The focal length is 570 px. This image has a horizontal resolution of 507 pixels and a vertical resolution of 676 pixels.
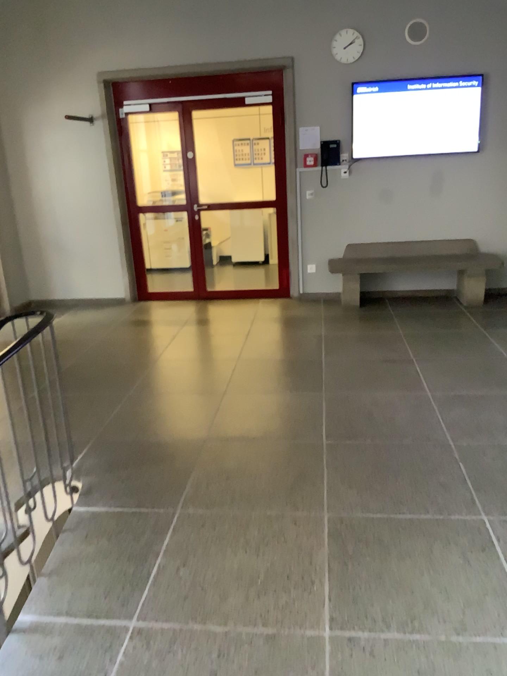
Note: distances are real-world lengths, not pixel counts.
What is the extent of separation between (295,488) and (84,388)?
2.01m

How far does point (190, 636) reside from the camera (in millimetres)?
1947

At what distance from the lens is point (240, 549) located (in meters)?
2.37

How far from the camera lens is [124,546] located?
2.41m

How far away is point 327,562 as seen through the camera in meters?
2.26

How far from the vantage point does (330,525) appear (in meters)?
2.48

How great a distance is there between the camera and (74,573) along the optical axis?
2.27m

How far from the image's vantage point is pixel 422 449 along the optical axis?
3.06 metres

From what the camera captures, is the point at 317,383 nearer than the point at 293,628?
No

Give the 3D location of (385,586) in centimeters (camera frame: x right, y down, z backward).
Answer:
(50, 96, -212)

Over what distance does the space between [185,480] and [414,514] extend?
113 cm

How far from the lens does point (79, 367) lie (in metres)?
4.59

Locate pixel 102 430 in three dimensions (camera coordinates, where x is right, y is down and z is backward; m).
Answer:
(-0.92, 0.61, -3.48)

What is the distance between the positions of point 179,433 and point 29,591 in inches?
53.1

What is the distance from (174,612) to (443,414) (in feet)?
6.78

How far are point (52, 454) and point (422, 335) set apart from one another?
3.36 meters

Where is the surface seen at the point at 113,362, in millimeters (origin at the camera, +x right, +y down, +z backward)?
(-1146, 258, -4672)

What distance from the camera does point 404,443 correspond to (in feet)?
10.3

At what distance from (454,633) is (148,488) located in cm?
154
